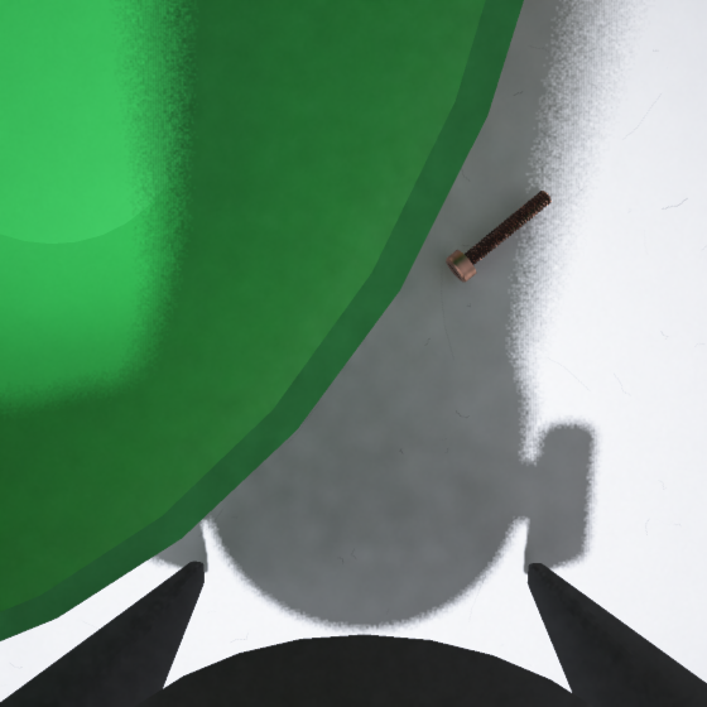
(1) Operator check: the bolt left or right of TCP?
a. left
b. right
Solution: b.
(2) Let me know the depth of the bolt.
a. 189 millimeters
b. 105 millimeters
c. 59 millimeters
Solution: b.
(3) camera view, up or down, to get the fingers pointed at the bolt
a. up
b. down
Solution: a.
